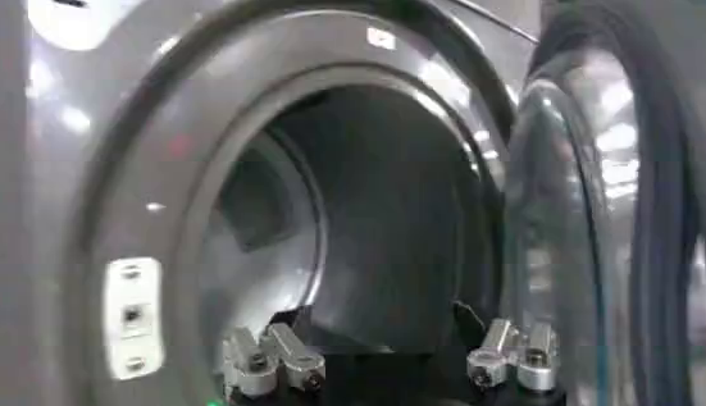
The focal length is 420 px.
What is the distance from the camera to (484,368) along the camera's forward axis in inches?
5.72

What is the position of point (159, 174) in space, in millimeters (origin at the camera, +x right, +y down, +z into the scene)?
(-140, -20, 313)

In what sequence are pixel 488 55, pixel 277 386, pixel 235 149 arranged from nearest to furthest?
pixel 277 386 → pixel 235 149 → pixel 488 55

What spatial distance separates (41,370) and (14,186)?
114mm

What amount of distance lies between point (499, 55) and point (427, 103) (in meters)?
0.123

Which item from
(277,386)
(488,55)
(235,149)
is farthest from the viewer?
(488,55)

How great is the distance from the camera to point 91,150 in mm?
277

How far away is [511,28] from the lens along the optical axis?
55.6 centimetres

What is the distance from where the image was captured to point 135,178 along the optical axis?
30.0cm

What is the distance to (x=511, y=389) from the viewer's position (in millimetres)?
143

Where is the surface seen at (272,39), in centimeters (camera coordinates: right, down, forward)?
(-6.7, -13.6, 35.8)

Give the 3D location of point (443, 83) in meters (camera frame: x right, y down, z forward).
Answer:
(0.107, -0.139, 0.498)

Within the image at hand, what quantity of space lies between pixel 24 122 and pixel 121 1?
9.8cm

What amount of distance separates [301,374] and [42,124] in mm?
232

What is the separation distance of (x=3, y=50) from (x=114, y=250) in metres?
0.134

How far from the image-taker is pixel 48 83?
0.265 metres

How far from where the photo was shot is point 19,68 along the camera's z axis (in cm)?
25.9

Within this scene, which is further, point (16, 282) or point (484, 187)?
point (484, 187)

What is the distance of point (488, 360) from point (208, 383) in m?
0.261

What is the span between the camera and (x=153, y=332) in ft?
1.017

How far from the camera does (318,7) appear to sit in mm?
382

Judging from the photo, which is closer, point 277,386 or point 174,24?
point 277,386

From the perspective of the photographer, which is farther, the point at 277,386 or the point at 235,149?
the point at 235,149
